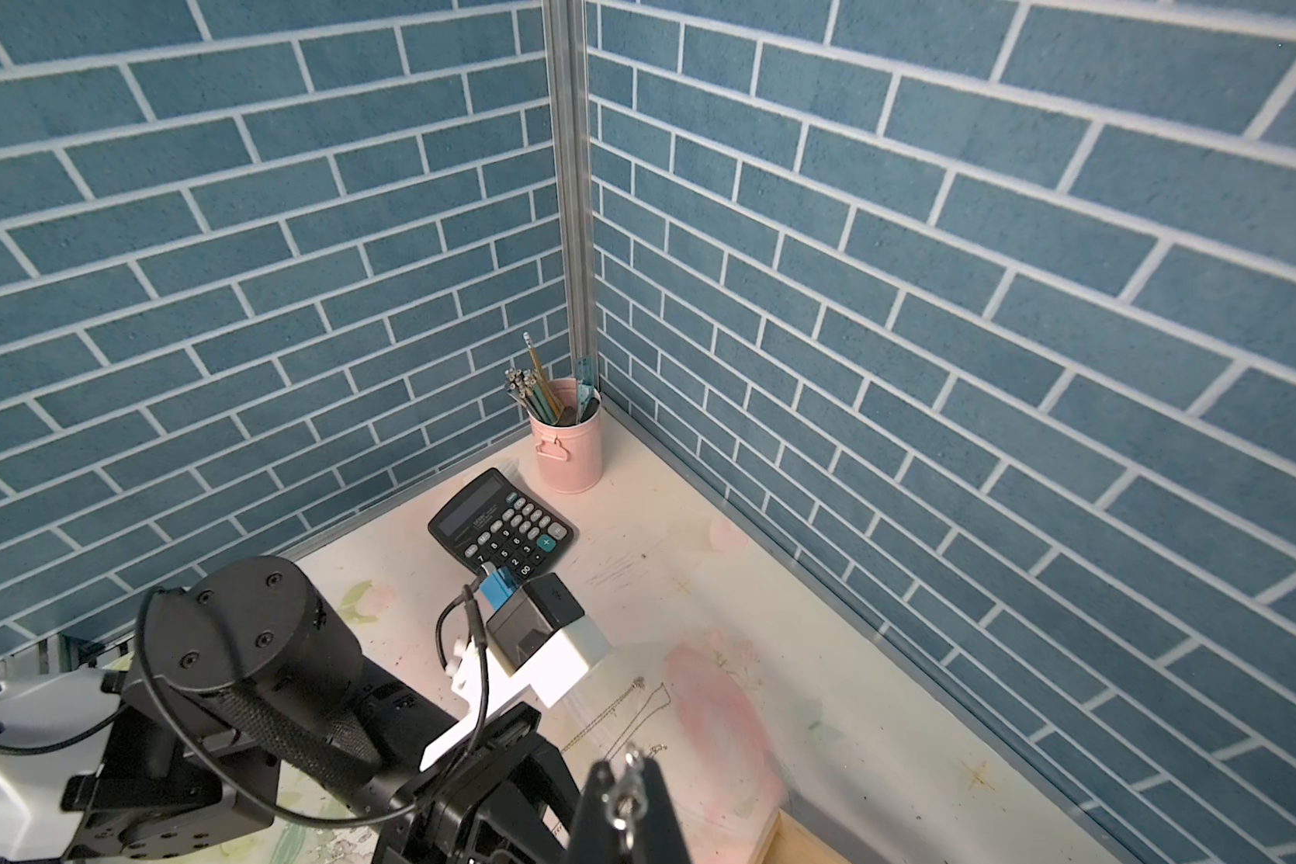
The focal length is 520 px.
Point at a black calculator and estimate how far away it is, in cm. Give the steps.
Position in the image: (493, 525)
Endpoints: (469, 568), (530, 497)
Span in pixels = sqrt((530 - 469)^2 + (568 - 497)^2) = 94 px
True span ≈ 11.5 cm
Distance from the camera = focal length * true span / span in pixels = 520 * 11.5 / 94 = 63.6 cm
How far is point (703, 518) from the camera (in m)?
0.698
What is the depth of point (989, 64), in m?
0.317
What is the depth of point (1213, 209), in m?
0.272
